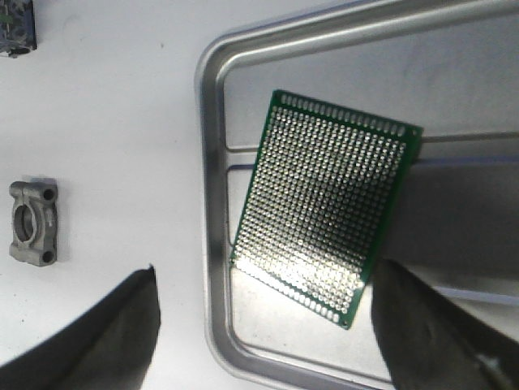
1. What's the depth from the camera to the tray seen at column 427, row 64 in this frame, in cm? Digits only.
14
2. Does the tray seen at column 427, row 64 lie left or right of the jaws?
right
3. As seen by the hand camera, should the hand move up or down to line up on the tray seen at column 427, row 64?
up
